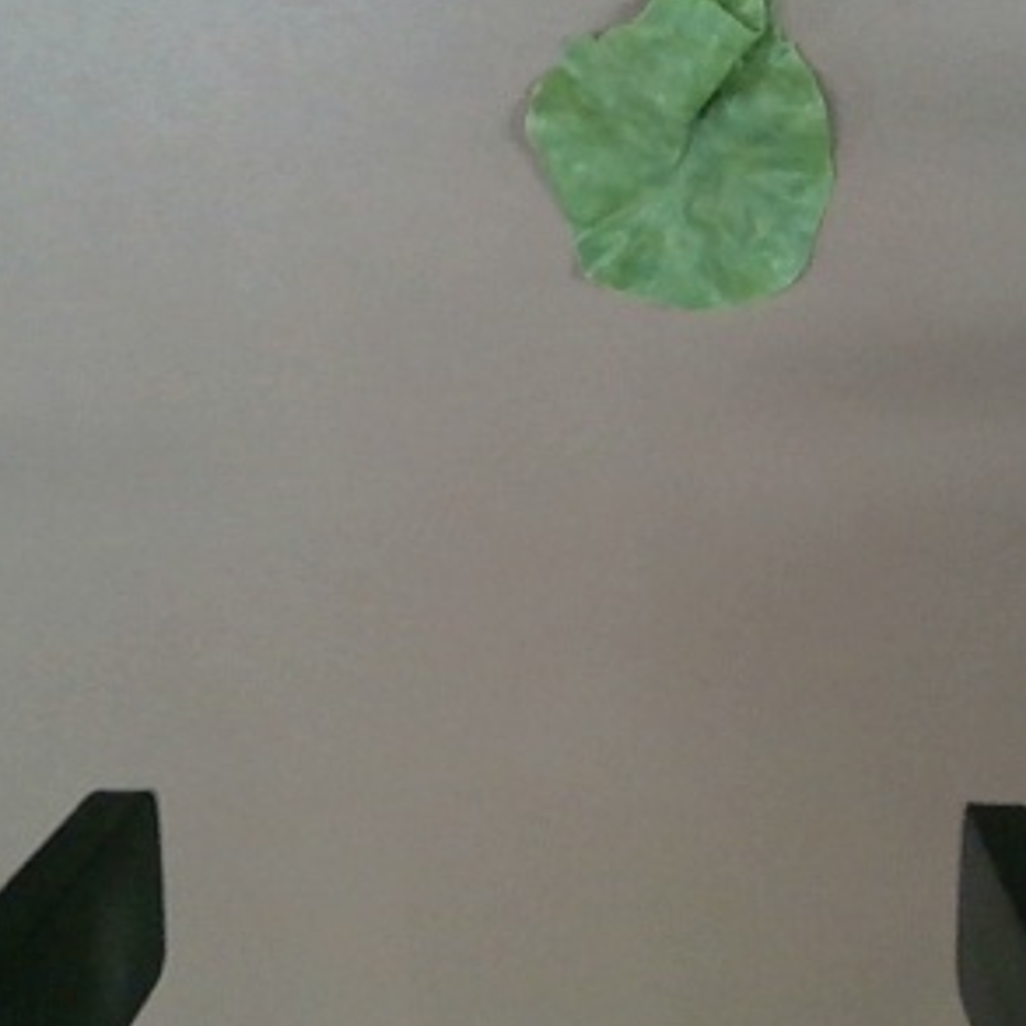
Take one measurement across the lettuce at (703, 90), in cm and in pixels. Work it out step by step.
Physical span ≈ 10.1 cm
Endpoints: (539, 159), (801, 50)
Apparent span = √((801 − 539)² + (159 − 50)²) = 284 px
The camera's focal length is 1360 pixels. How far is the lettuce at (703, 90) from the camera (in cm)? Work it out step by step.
Depth = focal length × physical span / apparent span = 1360 × 10.1 / 284 = 48.4 cm
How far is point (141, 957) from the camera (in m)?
0.147
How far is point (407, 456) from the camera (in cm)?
52.5
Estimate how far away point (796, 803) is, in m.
0.564
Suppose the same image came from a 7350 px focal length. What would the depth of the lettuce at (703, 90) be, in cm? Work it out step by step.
Depth = focal length × physical span / apparent span = 7350 × 10.1 / 284 = 261.4 cm
